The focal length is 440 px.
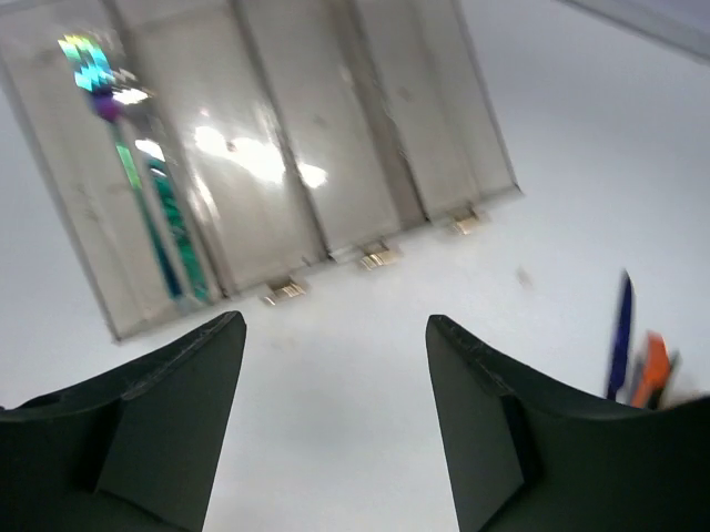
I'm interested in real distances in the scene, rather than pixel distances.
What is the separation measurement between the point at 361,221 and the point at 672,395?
0.369m

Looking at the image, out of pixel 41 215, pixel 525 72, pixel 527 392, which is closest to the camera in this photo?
pixel 527 392

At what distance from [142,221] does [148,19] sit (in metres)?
0.159

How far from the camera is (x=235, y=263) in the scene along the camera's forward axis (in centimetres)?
36.2

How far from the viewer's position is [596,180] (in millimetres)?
412

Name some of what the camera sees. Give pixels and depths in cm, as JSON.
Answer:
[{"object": "tan labels", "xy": [376, 257], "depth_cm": 38.2}, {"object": "iridescent utensil", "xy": [127, 164], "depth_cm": 34.3}, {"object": "dark blue utensil", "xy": [619, 338], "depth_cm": 42.6}]

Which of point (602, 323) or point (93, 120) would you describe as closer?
point (93, 120)

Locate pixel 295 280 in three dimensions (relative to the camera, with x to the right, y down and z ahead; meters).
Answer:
(-0.047, 0.007, 0.371)

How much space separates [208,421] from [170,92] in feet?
1.028

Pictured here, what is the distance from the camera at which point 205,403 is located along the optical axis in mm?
113

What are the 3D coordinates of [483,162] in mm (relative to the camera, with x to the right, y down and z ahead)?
(120, -100, 393)

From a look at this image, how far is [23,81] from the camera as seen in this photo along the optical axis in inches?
12.97

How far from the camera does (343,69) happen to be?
366 millimetres

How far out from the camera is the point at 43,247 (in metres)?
0.339

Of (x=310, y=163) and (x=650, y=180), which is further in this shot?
(x=650, y=180)

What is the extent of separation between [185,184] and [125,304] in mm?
109

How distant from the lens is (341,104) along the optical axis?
368mm

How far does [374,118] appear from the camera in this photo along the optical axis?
373mm
